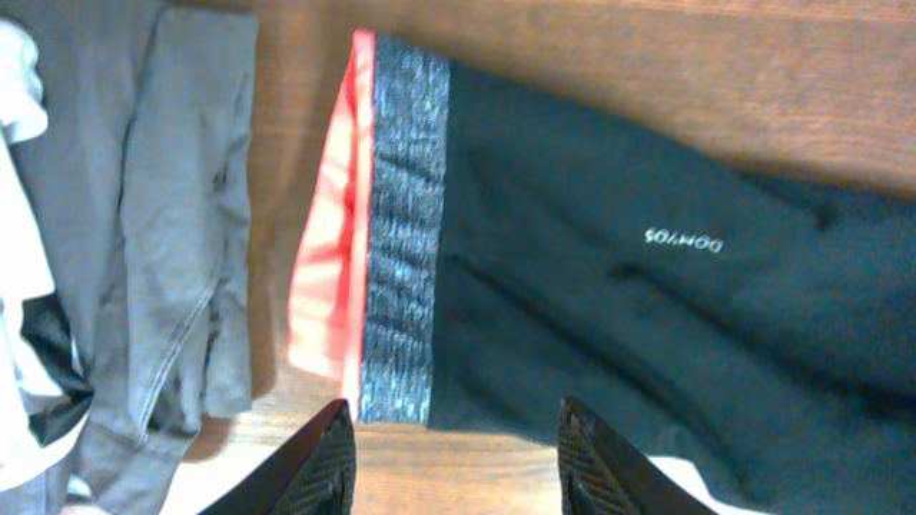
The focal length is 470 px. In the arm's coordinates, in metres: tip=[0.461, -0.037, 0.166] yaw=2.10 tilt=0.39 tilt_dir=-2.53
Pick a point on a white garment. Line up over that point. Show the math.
White garment: pixel (30, 391)
Where the gripper would land: (467, 300)
Gap right in the image ~ -0.193 m
Gap up in the image ~ -0.035 m
Image right, in the arm's axes = (cos(yaw), sin(yaw)) = (cos(2.10), sin(2.10)) = (-0.505, 0.863)
Image up, in the arm's axes = (-sin(yaw), cos(yaw)) = (-0.863, -0.505)
Move = gap right * image right + gap up * image up = -0.193 * (-0.505, 0.863) + (-0.035) * (-0.863, -0.505) = (0.128, -0.149) m
New position = tip + move = (0.461, -0.037) + (0.128, -0.149) = (0.589, -0.186) m
Distance to move = sqrt(0.128**2 + (-0.149)**2) = 0.196 m
Already lined up (within 0.02 m)? 0.196 >= 0.02, so no
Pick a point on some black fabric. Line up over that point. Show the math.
Black fabric: pixel (673, 288)
Where the gripper would land: (467, 300)
Gap right in the image ~ 0.116 m
Gap up in the image ~ 0.008 m
Image right, in the arm's axes = (cos(yaw), sin(yaw)) = (cos(2.10), sin(2.10)) = (-0.505, 0.863)
Image up, in the arm's axes = (-sin(yaw), cos(yaw)) = (-0.863, -0.505)
Move = gap right * image right + gap up * image up = 0.116 * (-0.505, 0.863) + 0.008 * (-0.863, -0.505) = (-0.065, 0.096) m
New position = tip + move = (0.461, -0.037) + (-0.065, 0.096) = (0.396, 0.059) m
Distance to move = sqrt((-0.065)**2 + 0.096**2) = 0.116 m
Already lined up (within 0.02 m)? 0.116 >= 0.02, so no
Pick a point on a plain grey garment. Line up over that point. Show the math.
Plain grey garment: pixel (132, 170)
Where the gripper would land: (467, 300)
Gap right in the image ~ -0.164 m
Gap up in the image ~ 0.066 m
Image right, in the arm's axes = (cos(yaw), sin(yaw)) = (cos(2.10), sin(2.10)) = (-0.505, 0.863)
Image up, in the arm's axes = (-sin(yaw), cos(yaw)) = (-0.863, -0.505)
Move = gap right * image right + gap up * image up = -0.164 * (-0.505, 0.863) + 0.066 * (-0.863, -0.505) = (0.026, -0.175) m
New position = tip + move = (0.461, -0.037) + (0.026, -0.175) = (0.487, -0.212) m
Distance to move = sqrt(0.026**2 + (-0.175)**2) = 0.177 m
Already lined up (within 0.02 m)? 0.177 >= 0.02, so no
